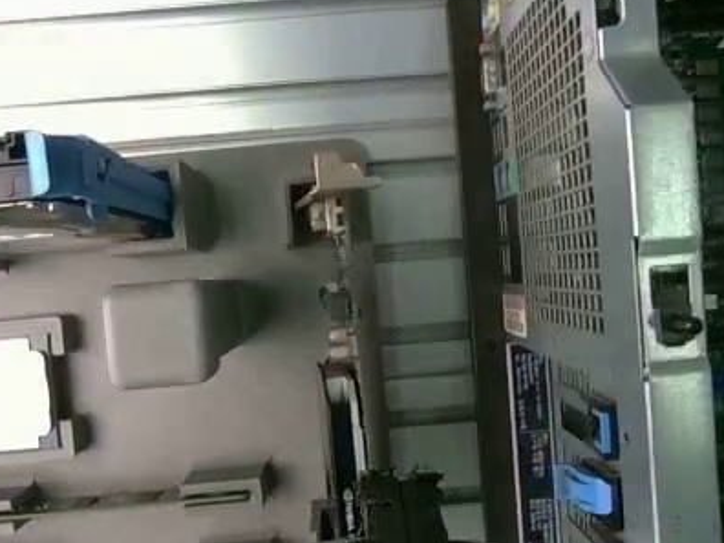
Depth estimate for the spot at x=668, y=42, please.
32.7 cm

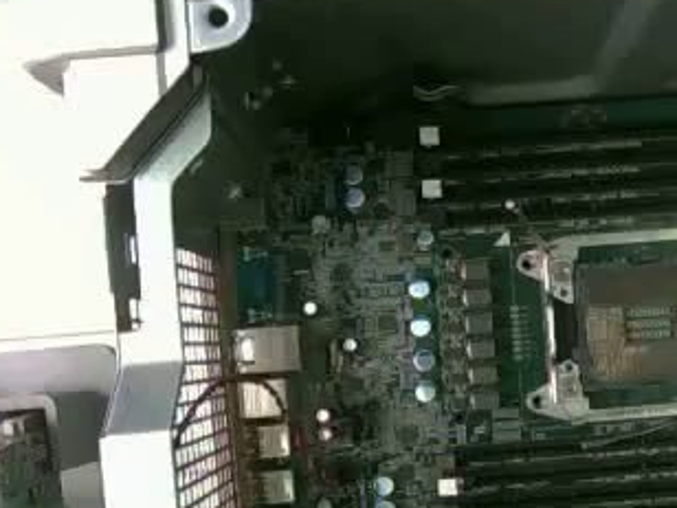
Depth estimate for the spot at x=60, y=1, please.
22.2 cm

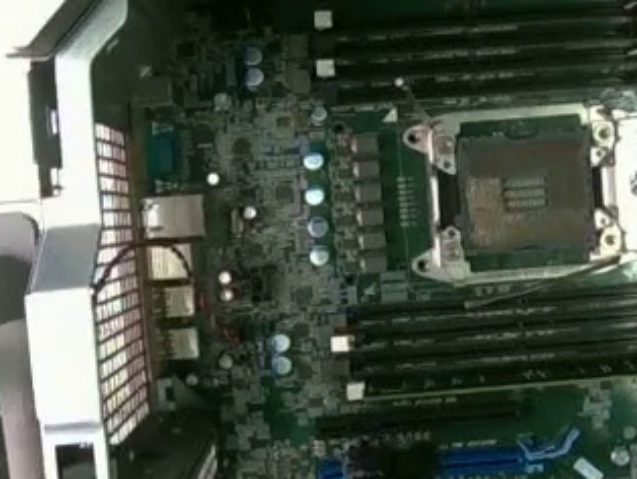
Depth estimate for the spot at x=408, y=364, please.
35.1 cm

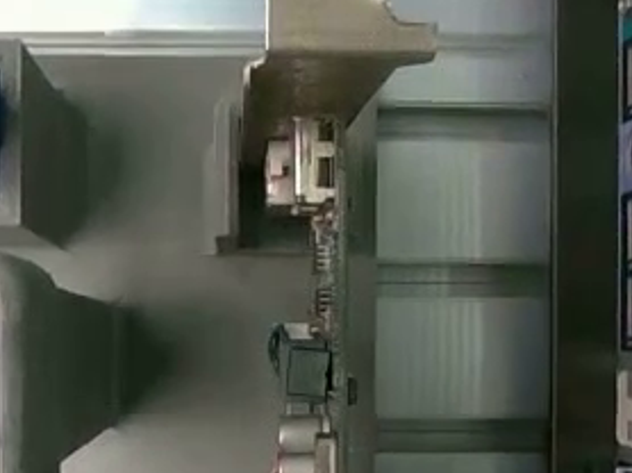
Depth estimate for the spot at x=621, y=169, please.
21.8 cm

